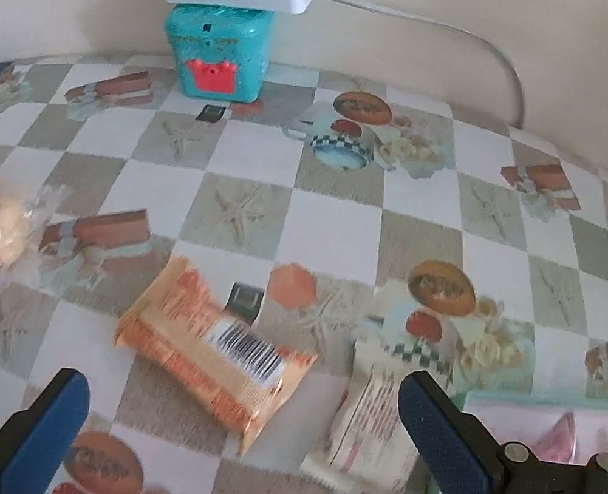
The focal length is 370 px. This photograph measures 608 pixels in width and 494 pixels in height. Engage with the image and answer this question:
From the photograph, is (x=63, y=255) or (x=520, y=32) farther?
(x=520, y=32)

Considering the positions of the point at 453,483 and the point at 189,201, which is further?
the point at 189,201

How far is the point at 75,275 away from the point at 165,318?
92mm

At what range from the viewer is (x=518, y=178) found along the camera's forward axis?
1.014ft

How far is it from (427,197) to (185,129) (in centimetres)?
20.4

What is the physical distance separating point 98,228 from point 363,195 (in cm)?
19.5

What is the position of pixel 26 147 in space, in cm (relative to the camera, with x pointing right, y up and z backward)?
(-25.3, 9.8, -26.8)

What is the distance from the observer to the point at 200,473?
0.17 metres

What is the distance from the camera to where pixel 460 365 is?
221 mm

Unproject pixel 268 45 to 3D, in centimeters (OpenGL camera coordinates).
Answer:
(-2.5, 17.5, -29.1)

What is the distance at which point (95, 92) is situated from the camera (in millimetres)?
308

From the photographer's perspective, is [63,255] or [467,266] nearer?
[63,255]

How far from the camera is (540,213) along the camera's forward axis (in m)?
0.29

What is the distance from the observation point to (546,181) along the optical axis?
1.025 feet

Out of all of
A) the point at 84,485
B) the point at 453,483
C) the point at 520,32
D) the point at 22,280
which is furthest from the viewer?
the point at 520,32

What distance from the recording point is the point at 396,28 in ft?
0.97

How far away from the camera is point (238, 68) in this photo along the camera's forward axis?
0.27m

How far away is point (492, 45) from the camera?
0.934ft

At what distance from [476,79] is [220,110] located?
0.832ft

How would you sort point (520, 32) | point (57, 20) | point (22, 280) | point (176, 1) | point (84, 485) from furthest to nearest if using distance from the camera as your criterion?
point (57, 20) → point (520, 32) → point (176, 1) → point (22, 280) → point (84, 485)

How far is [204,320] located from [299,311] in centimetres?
6.5

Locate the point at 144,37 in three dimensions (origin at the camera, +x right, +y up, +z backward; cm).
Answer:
(-15.9, 22.7, -32.5)

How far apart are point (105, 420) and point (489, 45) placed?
1.404 ft
